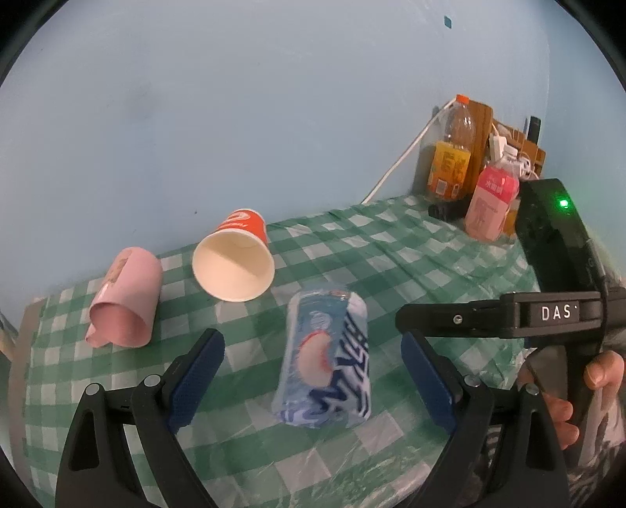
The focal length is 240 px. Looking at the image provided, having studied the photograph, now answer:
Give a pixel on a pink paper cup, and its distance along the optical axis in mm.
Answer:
(125, 297), 172 mm

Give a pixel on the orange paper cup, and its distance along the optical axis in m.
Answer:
(234, 258), 0.288 m

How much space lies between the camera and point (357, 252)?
348 mm

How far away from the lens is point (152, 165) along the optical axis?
25.1cm

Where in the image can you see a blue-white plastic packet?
[327, 358]

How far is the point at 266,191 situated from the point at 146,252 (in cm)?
20.7

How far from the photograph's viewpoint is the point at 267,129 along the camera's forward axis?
1.002 ft

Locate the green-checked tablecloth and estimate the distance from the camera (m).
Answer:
[391, 250], 0.354 m

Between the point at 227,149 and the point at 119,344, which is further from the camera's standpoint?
the point at 227,149

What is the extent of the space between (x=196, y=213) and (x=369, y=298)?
0.900 feet

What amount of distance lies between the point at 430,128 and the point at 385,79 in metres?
0.18

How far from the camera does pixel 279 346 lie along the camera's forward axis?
8.83 inches

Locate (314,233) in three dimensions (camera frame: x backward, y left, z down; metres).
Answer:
(-0.382, -0.005, -0.048)

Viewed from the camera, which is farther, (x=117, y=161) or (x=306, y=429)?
(x=117, y=161)

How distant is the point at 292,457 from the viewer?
141 mm

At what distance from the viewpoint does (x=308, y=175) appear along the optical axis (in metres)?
0.39

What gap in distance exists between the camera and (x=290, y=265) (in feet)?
1.04

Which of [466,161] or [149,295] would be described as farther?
[466,161]

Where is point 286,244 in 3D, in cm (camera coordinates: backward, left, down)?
(-35.3, 3.6, -2.7)

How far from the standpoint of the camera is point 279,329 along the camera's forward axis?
24.0 cm

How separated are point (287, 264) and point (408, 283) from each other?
0.16 m
